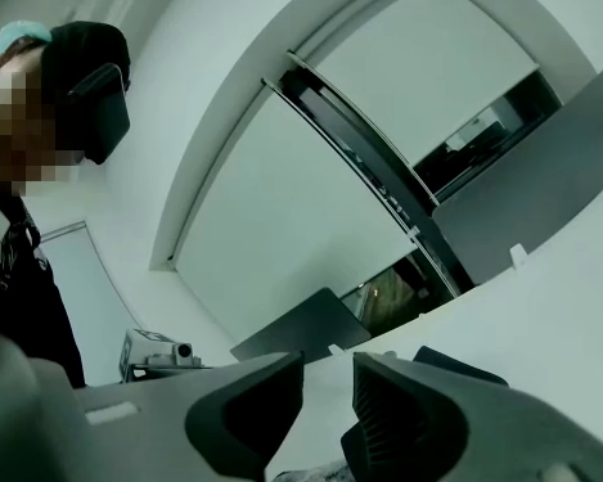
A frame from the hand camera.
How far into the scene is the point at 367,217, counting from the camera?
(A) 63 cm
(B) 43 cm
A
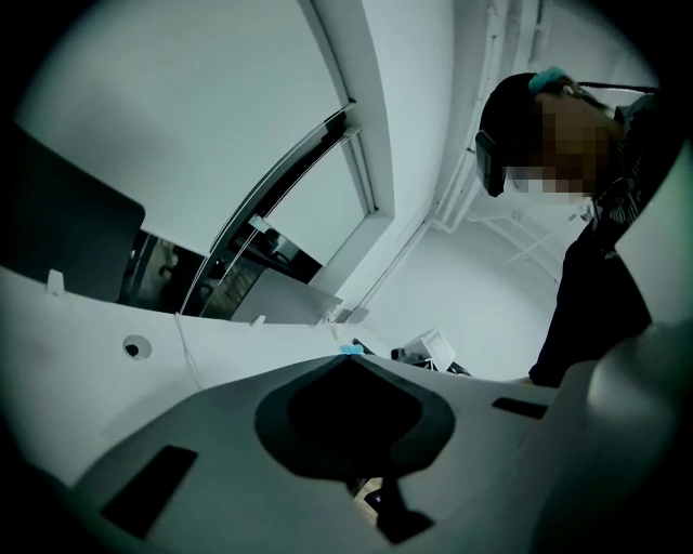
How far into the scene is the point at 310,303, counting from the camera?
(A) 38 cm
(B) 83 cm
B
